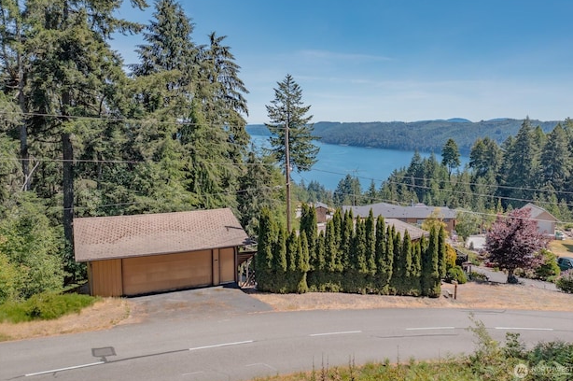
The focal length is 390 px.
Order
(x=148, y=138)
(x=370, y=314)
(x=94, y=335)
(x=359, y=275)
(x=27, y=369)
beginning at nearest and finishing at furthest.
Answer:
(x=27, y=369) → (x=94, y=335) → (x=370, y=314) → (x=359, y=275) → (x=148, y=138)

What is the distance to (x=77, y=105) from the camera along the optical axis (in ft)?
75.8

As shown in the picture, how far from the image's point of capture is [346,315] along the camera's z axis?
16975 millimetres

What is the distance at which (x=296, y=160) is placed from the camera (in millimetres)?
37992

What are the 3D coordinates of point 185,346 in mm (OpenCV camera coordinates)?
(-3277, 5059, 12774)

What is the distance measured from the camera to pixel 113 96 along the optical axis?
22802mm

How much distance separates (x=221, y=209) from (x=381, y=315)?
1011 centimetres

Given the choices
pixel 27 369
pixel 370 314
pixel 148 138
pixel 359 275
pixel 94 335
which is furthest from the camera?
pixel 148 138

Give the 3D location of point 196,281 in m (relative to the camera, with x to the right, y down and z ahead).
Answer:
(-4.48, 4.53, 19.63)

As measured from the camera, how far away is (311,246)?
19957mm

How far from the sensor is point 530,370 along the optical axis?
9.52m

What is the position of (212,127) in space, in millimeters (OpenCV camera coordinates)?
(-5475, -4646, 29062)

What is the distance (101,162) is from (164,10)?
1218 centimetres

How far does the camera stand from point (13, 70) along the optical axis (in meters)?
21.8

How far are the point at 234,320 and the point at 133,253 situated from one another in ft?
18.9

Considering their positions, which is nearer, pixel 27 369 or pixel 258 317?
pixel 27 369

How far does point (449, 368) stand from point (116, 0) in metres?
24.1

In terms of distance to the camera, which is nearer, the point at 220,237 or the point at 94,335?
the point at 94,335

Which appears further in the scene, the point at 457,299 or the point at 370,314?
the point at 457,299

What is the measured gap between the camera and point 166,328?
567 inches

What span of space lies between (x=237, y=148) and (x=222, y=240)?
1438 cm

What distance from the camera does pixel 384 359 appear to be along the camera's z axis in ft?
40.5

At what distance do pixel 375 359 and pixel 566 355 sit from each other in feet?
16.3
